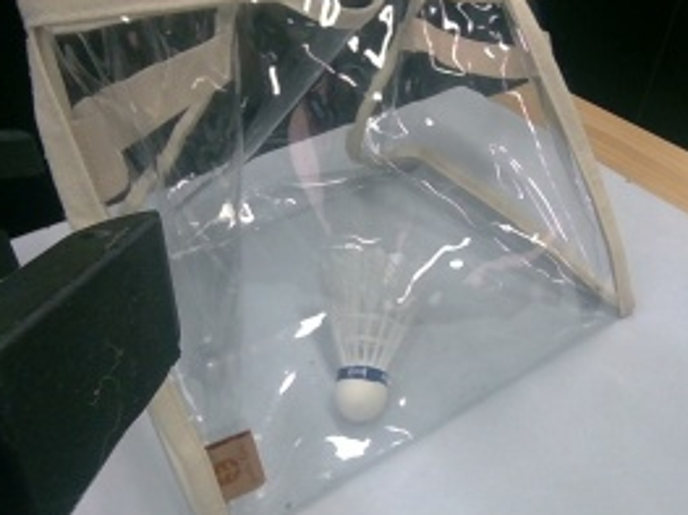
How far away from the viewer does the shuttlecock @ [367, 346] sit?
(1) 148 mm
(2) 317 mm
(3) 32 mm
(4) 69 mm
2
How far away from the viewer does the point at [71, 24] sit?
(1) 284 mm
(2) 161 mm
2
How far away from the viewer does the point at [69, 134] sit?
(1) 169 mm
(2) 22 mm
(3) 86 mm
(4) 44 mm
1
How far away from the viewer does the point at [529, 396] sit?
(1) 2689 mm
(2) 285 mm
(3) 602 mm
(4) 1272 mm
2
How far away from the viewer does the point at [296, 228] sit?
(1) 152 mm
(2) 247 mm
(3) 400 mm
3
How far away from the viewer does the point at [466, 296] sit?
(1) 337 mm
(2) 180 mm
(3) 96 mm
1
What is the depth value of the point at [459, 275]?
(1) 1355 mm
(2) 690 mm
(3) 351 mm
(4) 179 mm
3
